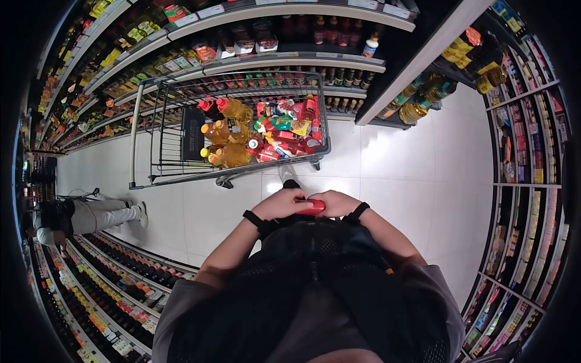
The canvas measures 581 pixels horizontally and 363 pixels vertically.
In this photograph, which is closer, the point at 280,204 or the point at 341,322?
the point at 341,322

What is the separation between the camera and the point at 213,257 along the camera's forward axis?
0.39 m

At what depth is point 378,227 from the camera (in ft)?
1.41

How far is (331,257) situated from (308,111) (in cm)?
68.5

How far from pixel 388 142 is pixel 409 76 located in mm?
914

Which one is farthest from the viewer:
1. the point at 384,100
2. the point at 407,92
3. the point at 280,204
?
the point at 384,100

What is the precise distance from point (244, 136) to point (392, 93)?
2.709 ft

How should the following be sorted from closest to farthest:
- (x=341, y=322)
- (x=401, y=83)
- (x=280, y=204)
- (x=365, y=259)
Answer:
(x=341, y=322) → (x=365, y=259) → (x=280, y=204) → (x=401, y=83)

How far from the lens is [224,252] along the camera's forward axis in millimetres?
395

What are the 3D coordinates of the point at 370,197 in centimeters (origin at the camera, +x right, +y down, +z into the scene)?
(62.3, 12.2, 143.4)

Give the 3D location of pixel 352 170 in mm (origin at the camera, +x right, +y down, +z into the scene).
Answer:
(474, -98, 1467)

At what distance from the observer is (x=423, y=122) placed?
143.4 cm

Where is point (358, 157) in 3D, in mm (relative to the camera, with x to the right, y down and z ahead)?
(535, -209, 1471)

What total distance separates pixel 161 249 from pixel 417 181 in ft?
9.84

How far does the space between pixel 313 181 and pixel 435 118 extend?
1.47 metres

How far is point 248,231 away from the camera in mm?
421

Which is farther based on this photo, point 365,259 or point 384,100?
point 384,100

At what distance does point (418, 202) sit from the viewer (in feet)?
4.64

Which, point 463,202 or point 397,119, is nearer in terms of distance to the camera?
point 397,119

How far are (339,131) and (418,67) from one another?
0.96m

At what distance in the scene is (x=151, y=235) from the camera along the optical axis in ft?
6.03

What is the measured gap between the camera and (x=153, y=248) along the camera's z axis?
181.0 centimetres

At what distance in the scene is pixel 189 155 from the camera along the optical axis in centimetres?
79.4
